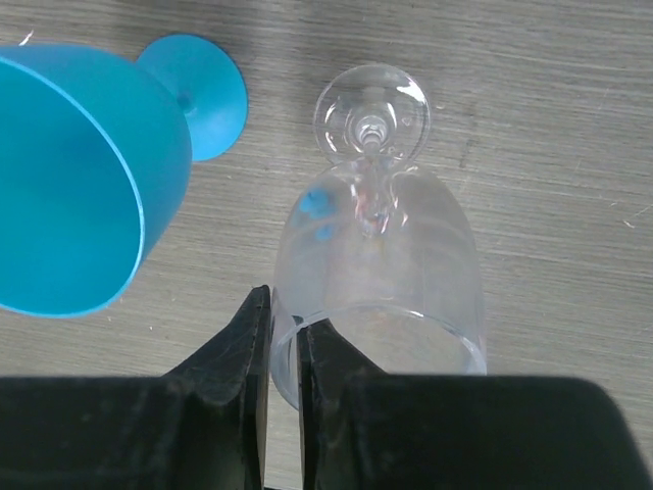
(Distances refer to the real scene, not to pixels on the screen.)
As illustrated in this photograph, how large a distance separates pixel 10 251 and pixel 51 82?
7.8 centimetres

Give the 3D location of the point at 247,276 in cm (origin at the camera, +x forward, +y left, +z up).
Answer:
(31.9, 5.8, -2.3)

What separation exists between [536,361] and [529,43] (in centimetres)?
22.4

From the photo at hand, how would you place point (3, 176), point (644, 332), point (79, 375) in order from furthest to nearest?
point (79, 375)
point (644, 332)
point (3, 176)

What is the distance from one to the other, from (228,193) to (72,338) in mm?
195

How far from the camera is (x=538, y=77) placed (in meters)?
0.255

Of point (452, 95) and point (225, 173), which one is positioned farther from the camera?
point (225, 173)

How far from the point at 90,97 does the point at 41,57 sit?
17 mm

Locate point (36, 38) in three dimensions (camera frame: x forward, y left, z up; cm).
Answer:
(25.2, 17.5, 12.5)

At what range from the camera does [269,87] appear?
0.261 meters

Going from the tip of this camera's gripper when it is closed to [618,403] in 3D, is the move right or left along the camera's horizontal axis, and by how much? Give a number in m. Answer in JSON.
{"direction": "right", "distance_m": 0.037}

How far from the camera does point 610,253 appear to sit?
0.301m

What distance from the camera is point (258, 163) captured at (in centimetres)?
28.2

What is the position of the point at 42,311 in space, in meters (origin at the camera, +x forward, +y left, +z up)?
(0.138, 0.094, -0.022)

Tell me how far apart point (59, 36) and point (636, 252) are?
15.20 inches

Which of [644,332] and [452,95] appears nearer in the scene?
[452,95]

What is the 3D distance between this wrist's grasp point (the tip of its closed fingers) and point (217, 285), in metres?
0.188

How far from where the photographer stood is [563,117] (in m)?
0.264

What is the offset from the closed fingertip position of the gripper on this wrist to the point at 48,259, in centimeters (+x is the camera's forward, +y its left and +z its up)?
(0.7, 8.9, 1.2)

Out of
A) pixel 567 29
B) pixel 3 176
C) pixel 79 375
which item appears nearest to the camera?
pixel 3 176

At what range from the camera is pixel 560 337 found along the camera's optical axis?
331 mm

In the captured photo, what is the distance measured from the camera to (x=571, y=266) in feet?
1.004

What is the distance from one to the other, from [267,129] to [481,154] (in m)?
0.131

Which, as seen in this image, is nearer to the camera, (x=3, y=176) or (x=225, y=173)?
(x=3, y=176)

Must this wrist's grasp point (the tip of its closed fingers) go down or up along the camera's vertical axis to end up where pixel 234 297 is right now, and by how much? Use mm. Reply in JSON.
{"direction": "down", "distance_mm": 22}

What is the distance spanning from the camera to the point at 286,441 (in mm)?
393

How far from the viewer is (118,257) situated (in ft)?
0.506
